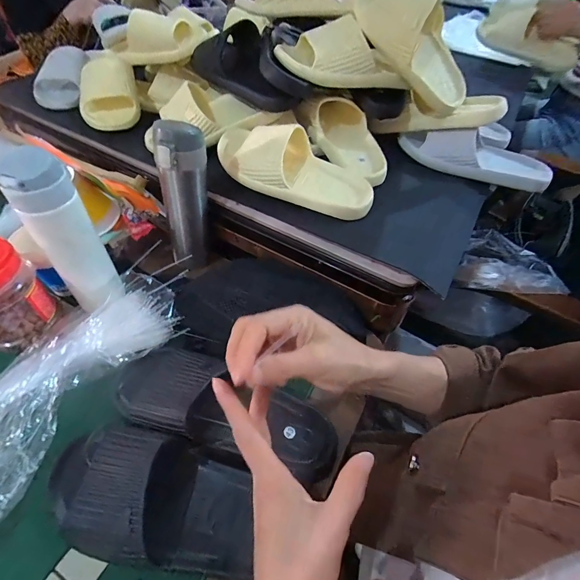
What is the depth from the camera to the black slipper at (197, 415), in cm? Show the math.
Edge pixels: (126, 367), (334, 463)
Actual size across the line of sight: about 26.6 cm
Apparent size = sqrt((334 - 126)^2 + (463 - 367)^2) = 229 px
Focal length: about 330 px
Depth = focal length * actual size / apparent size = 330 * 26.6 / 229 = 38.3 cm
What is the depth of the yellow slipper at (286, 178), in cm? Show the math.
Edge pixels: (218, 140), (374, 192)
Actual size across the line of sight: about 24.5 cm
Apparent size = sqrt((374 - 218)^2 + (192 - 140)^2) = 164 px
Depth = focal length * actual size / apparent size = 330 * 24.5 / 164 = 49.3 cm
